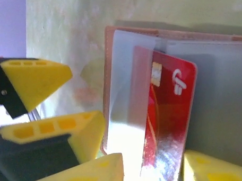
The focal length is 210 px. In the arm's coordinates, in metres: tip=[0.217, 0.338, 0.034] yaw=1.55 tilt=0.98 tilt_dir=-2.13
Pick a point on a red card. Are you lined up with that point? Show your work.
Red card: pixel (168, 96)
Where the gripper would land if lowered vertically: (167, 156)
Error right in the picture: about 0.003 m
Error up in the picture: about 0.029 m
Picture right, in the arm's axes = (cos(yaw), sin(yaw)) = (cos(1.55), sin(1.55)) = (0.021, 1.000)
Picture up, in the arm's axes = (-sin(yaw), cos(yaw)) = (-1.000, 0.021)
Move = error right * picture right + error up * picture up = 0.003 * (0.021, 1.000) + 0.029 * (-1.000, 0.021) = (-0.029, 0.004) m
Target = tip + move = (0.217, 0.338) + (-0.029, 0.004) = (0.188, 0.342) m
Distance to move = sqrt((-0.029)^2 + 0.004^2) = 0.029 m
Lined up (within 0.02 m)? 0.029 >= 0.02, so no
